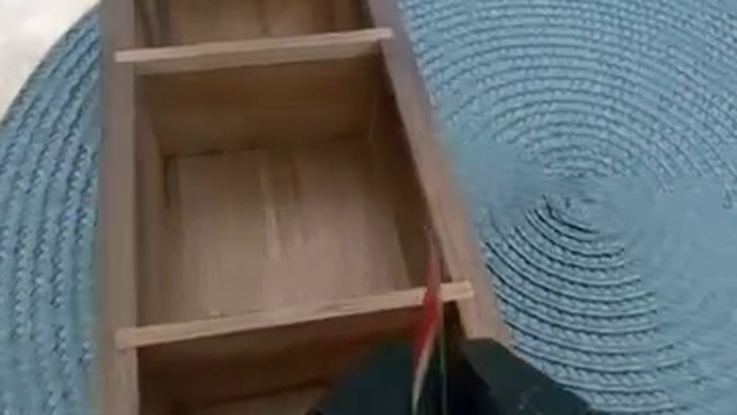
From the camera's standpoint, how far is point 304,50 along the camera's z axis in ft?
0.582

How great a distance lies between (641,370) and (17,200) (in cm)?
18.9

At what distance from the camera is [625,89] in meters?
0.243

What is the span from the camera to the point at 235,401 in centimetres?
15.3

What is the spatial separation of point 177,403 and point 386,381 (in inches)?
3.21

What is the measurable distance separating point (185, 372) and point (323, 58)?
3.45 inches

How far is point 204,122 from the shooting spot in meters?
0.191

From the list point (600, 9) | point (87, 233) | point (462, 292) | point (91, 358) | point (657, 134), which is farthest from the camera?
point (600, 9)

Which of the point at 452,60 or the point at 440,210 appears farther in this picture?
the point at 452,60

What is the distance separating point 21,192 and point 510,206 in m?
0.151

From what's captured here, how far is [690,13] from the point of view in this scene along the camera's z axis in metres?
0.268

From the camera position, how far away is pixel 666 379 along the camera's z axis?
0.180 metres

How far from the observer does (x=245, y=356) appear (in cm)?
13.9

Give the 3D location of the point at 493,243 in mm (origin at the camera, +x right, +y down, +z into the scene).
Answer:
(38, 11, 203)

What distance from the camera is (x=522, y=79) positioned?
243 mm

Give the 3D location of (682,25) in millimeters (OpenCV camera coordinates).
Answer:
(122, -71, 264)

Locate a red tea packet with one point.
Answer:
(425, 321)

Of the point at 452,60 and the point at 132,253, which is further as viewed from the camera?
the point at 452,60
